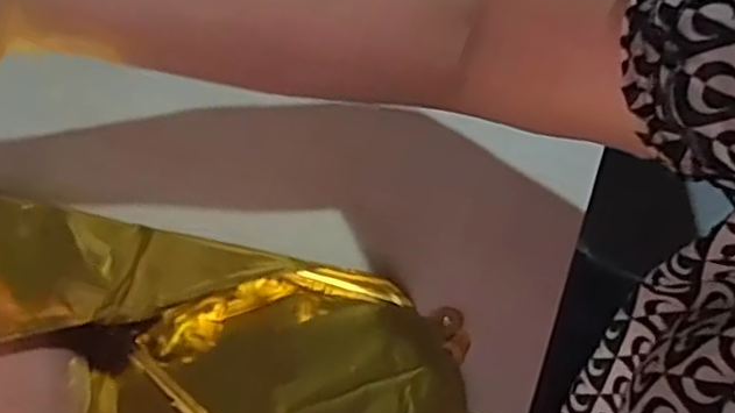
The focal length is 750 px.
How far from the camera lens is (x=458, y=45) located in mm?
338

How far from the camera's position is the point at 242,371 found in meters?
0.36

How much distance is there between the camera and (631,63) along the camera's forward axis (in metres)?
0.28

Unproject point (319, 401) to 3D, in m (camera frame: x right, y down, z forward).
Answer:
(-0.024, 0.095, 0.362)

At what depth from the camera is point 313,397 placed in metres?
0.36

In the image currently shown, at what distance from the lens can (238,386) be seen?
0.36m

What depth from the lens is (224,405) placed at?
356 mm

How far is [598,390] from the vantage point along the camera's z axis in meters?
0.41

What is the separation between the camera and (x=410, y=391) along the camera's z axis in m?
0.37

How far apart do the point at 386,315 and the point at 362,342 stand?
1.9 centimetres

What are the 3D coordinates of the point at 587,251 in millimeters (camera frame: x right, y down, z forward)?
(196, 42, 686)

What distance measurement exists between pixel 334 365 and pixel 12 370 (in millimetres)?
149

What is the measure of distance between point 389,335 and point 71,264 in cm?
16.8

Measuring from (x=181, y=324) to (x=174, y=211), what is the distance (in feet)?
0.24

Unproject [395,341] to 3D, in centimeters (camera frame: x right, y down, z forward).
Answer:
(1.3, 6.8, 37.9)

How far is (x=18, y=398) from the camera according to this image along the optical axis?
12.52 inches

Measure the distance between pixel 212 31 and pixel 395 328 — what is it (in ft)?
0.56

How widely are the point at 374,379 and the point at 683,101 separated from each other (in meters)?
0.19
